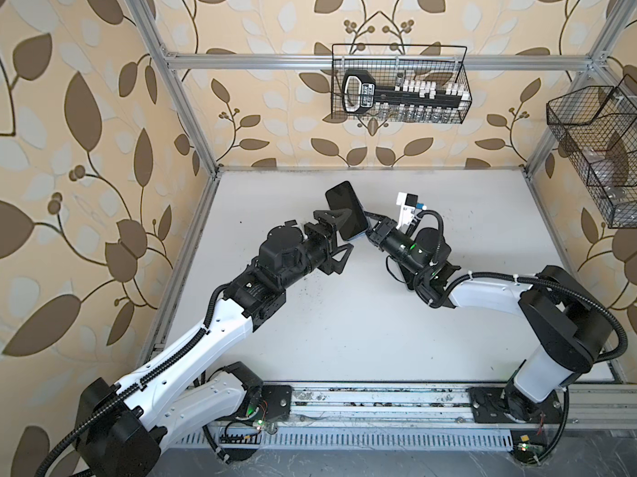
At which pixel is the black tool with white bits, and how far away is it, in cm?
(410, 98), 83.9 cm
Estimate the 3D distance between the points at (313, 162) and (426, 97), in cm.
53.9
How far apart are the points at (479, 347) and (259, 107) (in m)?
0.936
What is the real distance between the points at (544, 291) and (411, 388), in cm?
43.0
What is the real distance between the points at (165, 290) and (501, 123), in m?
1.177
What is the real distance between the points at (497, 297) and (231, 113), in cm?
94.3
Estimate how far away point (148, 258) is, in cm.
89.6
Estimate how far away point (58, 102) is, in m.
0.636
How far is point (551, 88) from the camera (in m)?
1.005
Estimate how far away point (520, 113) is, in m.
1.080
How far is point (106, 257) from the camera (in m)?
0.745
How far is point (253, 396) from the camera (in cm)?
65.9
